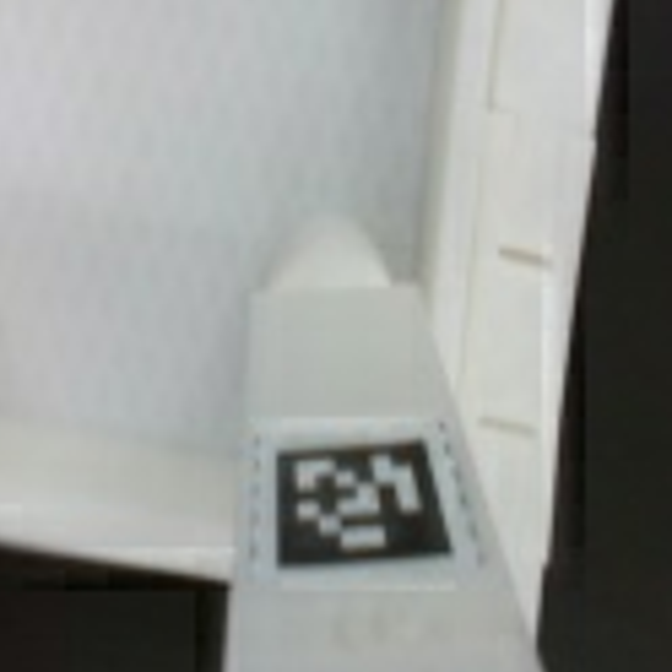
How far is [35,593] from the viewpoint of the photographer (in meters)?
0.205

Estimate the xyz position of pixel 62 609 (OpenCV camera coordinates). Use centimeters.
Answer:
(-6.6, 3.7, 20.6)

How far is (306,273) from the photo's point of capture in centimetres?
17.5

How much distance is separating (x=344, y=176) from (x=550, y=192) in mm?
47

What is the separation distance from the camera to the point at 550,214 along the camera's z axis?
0.170m

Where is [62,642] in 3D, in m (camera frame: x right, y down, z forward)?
(-0.066, 0.041, 0.207)

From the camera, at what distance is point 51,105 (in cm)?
19.0

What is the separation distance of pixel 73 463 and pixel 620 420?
0.127 meters

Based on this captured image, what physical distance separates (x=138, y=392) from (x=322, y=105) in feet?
0.186

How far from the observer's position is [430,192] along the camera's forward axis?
0.605 feet

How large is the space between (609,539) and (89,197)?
131 millimetres

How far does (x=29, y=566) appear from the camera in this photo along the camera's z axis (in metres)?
0.204

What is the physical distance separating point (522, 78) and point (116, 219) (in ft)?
0.299

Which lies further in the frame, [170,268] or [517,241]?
[170,268]

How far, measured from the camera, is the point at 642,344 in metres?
0.203

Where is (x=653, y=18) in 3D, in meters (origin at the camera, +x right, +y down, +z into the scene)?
(0.072, -0.040, 0.194)

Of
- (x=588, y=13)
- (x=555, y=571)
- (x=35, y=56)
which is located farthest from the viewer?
(x=555, y=571)

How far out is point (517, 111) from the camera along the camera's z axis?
168 mm

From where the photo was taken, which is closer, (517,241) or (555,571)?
(517,241)

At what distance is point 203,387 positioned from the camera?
0.651 ft

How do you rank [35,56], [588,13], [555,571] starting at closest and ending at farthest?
[588,13], [35,56], [555,571]

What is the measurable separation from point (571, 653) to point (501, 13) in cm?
9.5

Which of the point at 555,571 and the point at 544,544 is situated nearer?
the point at 544,544
